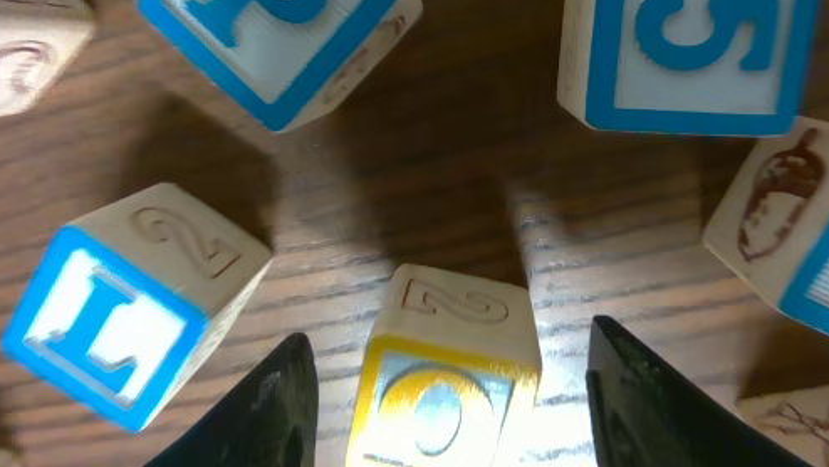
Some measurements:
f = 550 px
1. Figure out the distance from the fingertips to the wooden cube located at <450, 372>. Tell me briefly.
approx 0.6 centimetres
